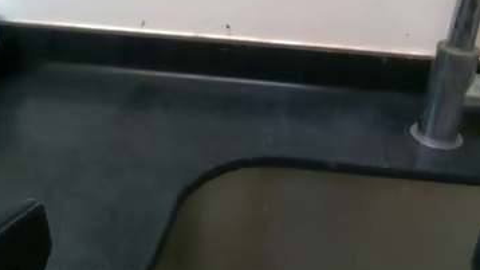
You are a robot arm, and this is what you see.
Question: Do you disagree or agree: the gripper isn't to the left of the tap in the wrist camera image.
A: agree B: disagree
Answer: B

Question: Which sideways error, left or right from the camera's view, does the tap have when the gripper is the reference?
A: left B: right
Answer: B

